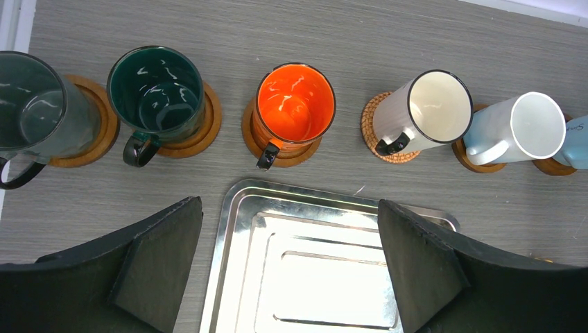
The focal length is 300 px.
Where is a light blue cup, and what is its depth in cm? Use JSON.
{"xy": [570, 156], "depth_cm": 45.2}
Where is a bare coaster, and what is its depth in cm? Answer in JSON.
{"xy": [91, 88], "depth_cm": 35.4}
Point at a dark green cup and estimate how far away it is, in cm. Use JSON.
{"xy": [154, 87], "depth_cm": 34.5}
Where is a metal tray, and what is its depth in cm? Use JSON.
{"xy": [299, 280], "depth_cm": 39.2}
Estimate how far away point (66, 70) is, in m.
0.360
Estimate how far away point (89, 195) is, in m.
0.351
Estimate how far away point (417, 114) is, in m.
0.407
